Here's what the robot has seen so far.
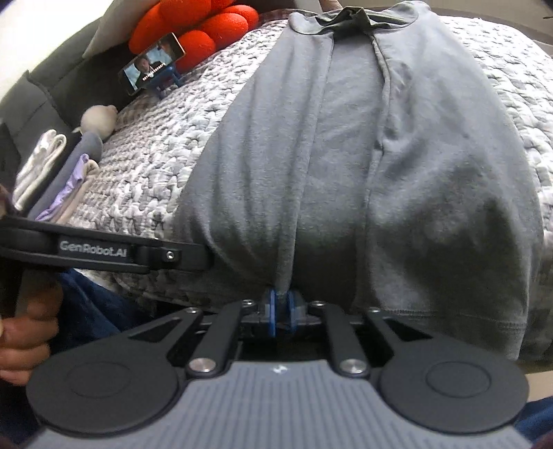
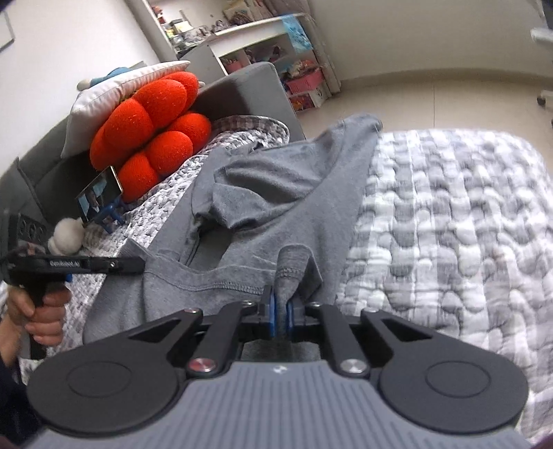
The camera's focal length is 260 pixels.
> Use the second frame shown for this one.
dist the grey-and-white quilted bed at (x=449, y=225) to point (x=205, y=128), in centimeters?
61.1
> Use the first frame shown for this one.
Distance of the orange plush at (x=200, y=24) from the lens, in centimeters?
47.8
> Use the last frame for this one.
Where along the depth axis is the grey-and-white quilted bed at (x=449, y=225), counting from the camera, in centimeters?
16.1
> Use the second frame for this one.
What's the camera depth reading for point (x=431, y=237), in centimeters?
16.2
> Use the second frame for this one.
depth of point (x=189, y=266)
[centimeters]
26.1
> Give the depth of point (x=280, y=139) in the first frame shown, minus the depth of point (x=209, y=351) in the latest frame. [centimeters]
13.3
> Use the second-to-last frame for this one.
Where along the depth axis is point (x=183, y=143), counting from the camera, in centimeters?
26.5
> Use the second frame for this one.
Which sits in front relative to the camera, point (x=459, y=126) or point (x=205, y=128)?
point (x=205, y=128)
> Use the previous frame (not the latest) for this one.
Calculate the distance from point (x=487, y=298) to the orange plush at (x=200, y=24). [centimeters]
74.2
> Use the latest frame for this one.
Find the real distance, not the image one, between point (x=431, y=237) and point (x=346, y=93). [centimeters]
195.0
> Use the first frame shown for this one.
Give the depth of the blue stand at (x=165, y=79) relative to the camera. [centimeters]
46.3
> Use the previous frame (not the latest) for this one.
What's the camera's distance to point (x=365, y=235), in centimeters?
12.9
